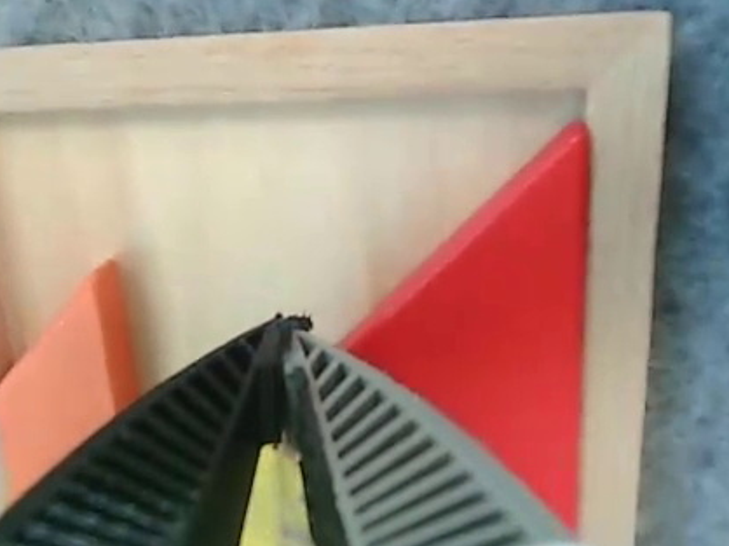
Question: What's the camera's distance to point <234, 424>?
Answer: about 10.2 cm

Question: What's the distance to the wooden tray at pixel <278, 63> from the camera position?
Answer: about 11.2 cm

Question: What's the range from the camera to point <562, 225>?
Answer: about 11.4 cm

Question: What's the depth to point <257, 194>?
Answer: about 12.7 cm

